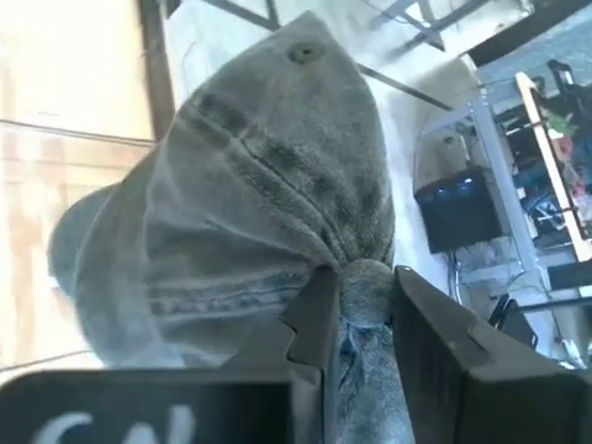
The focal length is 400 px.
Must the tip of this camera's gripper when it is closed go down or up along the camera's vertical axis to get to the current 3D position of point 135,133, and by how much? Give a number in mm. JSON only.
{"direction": "up", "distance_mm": 119}

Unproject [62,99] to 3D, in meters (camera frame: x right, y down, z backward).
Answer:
(-0.239, -0.126, -0.419)

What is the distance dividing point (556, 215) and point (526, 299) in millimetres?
1048

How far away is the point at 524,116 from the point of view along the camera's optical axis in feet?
8.85

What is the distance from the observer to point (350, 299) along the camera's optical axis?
3.91 inches

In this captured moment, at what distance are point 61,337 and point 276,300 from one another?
332 mm

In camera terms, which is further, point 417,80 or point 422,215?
point 417,80

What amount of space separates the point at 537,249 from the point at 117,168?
3.10 meters

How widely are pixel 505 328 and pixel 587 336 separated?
55.78 inches

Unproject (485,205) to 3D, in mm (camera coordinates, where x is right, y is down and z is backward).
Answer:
(1318, -115, -2696)

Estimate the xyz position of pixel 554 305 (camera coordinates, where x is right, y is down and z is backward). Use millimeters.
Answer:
(2097, 675, -3102)

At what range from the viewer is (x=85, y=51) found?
0.45 m

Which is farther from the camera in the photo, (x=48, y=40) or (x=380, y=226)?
(x=48, y=40)

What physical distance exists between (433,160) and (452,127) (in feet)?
1.07

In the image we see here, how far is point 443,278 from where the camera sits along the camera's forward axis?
2.91m

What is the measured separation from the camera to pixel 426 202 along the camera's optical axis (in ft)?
9.65

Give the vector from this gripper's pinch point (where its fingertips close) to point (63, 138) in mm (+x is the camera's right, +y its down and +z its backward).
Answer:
(-248, -101, -300)

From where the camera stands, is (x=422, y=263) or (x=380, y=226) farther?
(x=422, y=263)

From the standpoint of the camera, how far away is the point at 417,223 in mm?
2833

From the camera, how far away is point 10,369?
0.33 meters

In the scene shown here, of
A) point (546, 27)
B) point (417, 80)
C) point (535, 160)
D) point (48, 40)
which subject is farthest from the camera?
point (546, 27)

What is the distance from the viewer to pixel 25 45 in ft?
1.34

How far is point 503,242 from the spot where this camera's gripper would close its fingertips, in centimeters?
339.0

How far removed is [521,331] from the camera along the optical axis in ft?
10.51

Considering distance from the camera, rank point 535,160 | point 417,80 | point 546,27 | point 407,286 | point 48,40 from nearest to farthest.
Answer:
point 407,286
point 48,40
point 535,160
point 417,80
point 546,27

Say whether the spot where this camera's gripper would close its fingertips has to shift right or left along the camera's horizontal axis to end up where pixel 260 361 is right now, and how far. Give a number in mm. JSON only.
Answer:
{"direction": "left", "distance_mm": 22}

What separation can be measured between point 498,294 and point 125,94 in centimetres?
373.6
